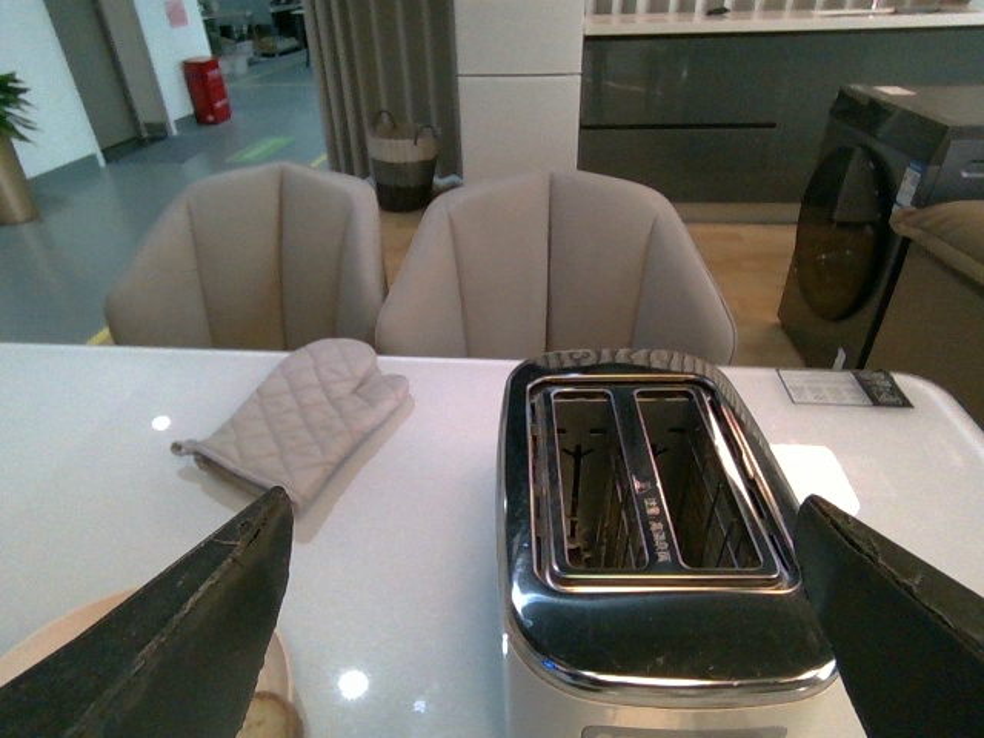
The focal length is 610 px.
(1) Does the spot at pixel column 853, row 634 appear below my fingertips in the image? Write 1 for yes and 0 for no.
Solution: 1
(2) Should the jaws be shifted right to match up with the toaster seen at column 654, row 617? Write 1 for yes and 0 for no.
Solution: 1
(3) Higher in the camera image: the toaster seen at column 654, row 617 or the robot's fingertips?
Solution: The robot's fingertips
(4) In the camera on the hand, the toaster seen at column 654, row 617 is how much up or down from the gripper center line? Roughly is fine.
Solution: 149 mm down
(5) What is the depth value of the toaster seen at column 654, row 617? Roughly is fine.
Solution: About 259 mm
